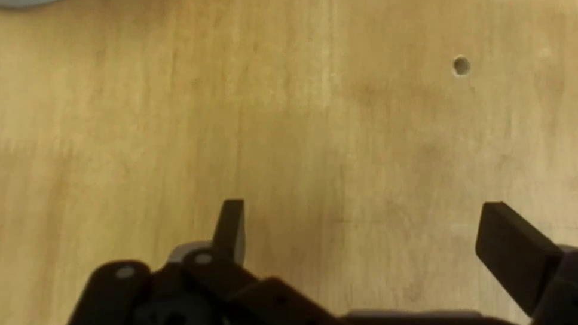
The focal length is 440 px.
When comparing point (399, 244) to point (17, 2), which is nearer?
point (17, 2)

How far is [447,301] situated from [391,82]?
4.23 inches

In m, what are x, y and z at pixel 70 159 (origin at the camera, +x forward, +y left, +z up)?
(0.171, 0.086, 0.001)

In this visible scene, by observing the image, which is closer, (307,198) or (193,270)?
(193,270)

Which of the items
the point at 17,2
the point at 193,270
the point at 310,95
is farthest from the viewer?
the point at 310,95

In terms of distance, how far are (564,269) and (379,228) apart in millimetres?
95

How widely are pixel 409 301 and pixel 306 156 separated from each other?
0.269 feet

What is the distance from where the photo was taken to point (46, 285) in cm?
16.3

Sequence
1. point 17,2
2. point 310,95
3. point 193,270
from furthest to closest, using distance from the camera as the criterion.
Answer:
point 310,95 > point 17,2 > point 193,270

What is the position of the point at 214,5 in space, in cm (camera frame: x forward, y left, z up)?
(19.3, 3.3, 6.9)

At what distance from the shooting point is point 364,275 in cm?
19.8

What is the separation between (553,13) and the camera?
24.4 cm

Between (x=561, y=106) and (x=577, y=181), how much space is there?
4.1cm

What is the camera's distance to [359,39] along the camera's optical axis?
0.691ft

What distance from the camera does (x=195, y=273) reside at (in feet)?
0.35

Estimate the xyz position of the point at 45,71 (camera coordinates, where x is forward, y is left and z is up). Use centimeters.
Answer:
(17.2, 9.6, 3.6)

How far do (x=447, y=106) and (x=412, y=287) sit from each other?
0.09 metres

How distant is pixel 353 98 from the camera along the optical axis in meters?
0.21

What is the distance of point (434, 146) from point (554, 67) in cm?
8.8

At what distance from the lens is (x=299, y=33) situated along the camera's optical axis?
20.3 cm

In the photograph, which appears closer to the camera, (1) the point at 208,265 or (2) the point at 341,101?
(1) the point at 208,265

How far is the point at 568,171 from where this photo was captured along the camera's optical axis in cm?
23.5

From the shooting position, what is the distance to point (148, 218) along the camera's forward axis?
0.18 metres
